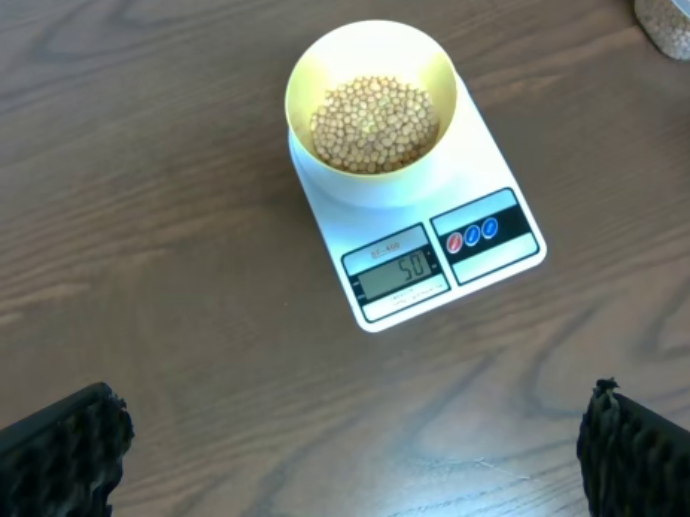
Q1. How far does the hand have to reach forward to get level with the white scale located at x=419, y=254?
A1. That'd be 25.4 cm.

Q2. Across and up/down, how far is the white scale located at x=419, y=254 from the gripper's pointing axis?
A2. The sideways and vertical offset from the gripper's axis to the white scale located at x=419, y=254 is 4.6 cm to the right and 9.1 cm down.

